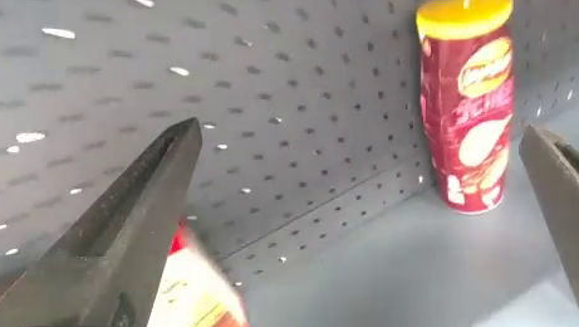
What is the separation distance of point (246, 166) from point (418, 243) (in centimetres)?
19.6

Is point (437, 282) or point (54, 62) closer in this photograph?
point (54, 62)

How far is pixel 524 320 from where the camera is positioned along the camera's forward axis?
1.053ft

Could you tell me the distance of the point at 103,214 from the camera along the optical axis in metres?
0.087

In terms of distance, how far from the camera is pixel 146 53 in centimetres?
27.6

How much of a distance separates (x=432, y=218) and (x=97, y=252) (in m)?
0.399

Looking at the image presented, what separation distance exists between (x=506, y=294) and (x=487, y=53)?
8.17 inches

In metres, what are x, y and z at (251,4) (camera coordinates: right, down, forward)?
(-0.026, -0.110, 0.285)

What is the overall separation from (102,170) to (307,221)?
19.1 centimetres

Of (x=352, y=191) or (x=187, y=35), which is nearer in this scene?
(x=187, y=35)

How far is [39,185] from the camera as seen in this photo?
294 mm

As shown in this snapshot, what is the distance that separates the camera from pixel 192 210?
0.353 meters

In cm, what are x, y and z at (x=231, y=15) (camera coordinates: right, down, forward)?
(-3.9, -10.1, 28.4)

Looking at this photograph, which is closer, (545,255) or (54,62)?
(54,62)

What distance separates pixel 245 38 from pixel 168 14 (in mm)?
54

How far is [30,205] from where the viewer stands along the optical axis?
0.980ft

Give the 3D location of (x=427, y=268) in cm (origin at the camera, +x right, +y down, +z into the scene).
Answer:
(13.4, 10.2, 38.8)

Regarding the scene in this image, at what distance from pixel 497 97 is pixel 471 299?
0.583ft

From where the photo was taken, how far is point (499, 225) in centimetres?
39.8

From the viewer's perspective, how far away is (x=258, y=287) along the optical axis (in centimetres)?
42.3

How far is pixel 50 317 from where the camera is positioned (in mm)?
68
